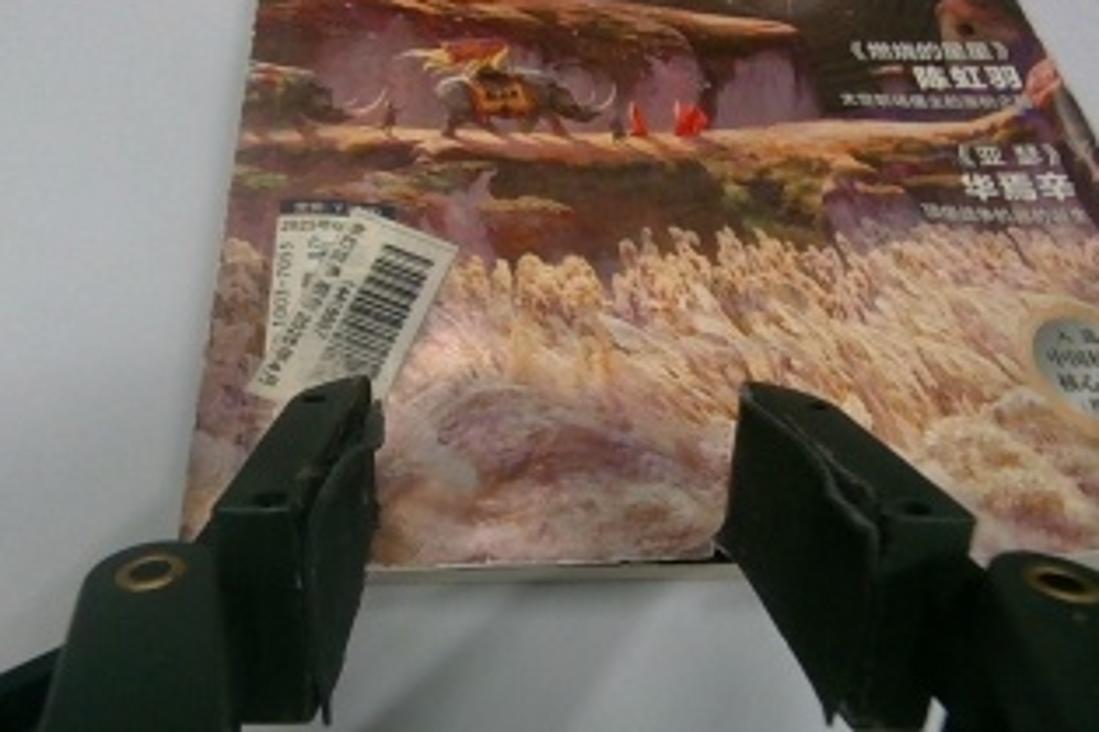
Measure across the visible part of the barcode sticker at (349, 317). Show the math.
Physical size ≈ 2.0 cm
Opposite edges: (302, 294), (409, 347)
Size in pixels = sqrt((409 - 302)^2 + (347 - 294)^2) = 119 px
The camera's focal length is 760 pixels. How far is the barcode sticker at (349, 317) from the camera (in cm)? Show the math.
Distance = focal length * physical size / size in pixels = 760 * 2.0 / 119 = 12.8 cm
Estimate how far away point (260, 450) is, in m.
0.08
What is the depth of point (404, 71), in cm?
15.3
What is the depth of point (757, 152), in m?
0.16
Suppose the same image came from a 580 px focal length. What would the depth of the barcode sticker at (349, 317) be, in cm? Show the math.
Distance = focal length * physical size / size in pixels = 580 * 2.0 / 119 = 9.7 cm
